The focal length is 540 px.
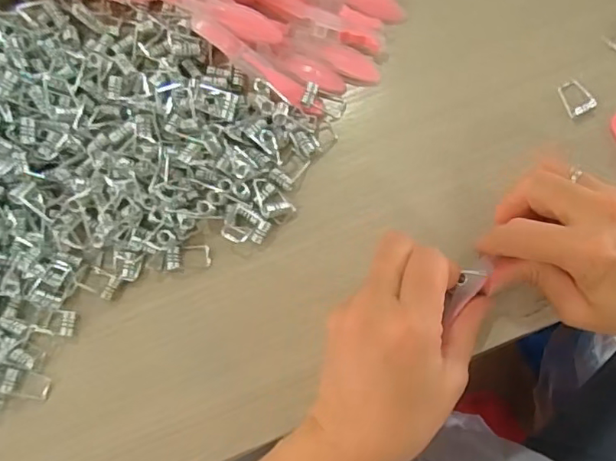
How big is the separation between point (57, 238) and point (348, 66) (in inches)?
7.29

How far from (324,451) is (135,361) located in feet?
0.424

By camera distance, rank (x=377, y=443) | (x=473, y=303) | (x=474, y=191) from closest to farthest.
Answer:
1. (x=377, y=443)
2. (x=473, y=303)
3. (x=474, y=191)

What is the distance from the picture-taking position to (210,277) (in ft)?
1.073

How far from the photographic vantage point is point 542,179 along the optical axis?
0.842ft

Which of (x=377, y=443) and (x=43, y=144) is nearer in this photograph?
(x=377, y=443)

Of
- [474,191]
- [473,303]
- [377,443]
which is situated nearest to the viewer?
[377,443]

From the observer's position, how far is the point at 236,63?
0.339 meters

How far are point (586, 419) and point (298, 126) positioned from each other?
30.1 centimetres

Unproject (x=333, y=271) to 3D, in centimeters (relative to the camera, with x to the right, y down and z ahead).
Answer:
(1.7, 2.5, 31.9)

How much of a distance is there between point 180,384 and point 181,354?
0.017 m

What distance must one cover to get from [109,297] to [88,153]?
7.8cm

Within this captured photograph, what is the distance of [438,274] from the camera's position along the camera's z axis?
24.5cm

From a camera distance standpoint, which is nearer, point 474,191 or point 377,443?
point 377,443

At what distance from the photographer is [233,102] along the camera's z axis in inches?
12.83

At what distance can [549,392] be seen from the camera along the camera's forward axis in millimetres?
641

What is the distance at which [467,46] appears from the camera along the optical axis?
33.0 cm

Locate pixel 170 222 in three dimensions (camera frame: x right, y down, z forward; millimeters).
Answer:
(-70, -1, 327)

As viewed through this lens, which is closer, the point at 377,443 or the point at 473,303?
the point at 377,443

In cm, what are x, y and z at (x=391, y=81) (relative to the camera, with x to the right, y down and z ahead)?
(5.2, -8.5, 33.4)

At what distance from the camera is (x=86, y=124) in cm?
34.2

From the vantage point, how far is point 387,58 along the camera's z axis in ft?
1.105

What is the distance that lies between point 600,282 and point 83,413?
11.19 inches
